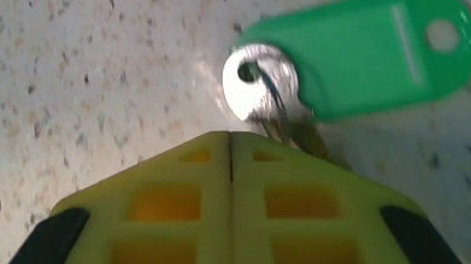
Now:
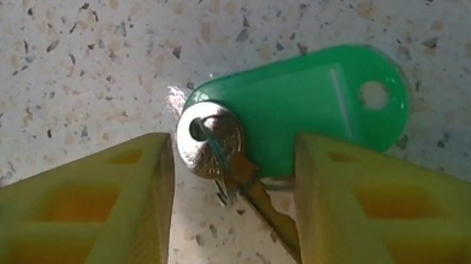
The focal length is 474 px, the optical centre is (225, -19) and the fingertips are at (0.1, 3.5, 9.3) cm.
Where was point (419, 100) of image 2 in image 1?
out of view
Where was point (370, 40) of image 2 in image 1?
out of view
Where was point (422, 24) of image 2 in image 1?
out of view
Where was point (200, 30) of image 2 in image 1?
out of view
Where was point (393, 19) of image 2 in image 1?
out of view
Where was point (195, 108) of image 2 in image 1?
[243, 51]
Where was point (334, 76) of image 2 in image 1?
[397, 16]
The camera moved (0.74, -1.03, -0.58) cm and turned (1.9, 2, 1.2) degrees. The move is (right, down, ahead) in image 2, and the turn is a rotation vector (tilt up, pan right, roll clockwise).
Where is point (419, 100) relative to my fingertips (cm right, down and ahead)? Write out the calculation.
In image 1: out of view, so can't triangulate
Depth ≈ 9.0 cm
Right of the camera = (x - centre x) · depth / focal length = (419 - 225) · 9.0 / 474 = 3.7 cm
Down from the camera = (y - centre y) · depth / focal length = (100 - (-19)) · 9.0 / 474 = 2.3 cm
Offset = (right, down, depth) - fingertips = (3.7, 2.3, 9.0) - (0.1, 3.5, 9.3) = (3.6, -1.2, -0.3) cm
If I closed now, would that point be between the fingertips? maybe
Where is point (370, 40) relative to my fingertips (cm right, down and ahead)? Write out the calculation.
In image 1: out of view, so can't triangulate
Depth ≈ 9.4 cm
Right of the camera = (x - centre x) · depth / focal length = (370 - 225) · 9.4 / 474 = 2.9 cm
Down from the camera = (y - centre y) · depth / focal length = (40 - (-19)) · 9.4 / 474 = 1.2 cm
Offset = (right, down, depth) - fingertips = (2.9, 1.2, 9.4) - (0.1, 3.5, 9.3) = (2.8, -2.3, 0.1) cm
If I closed now, would that point be between the fingertips? no
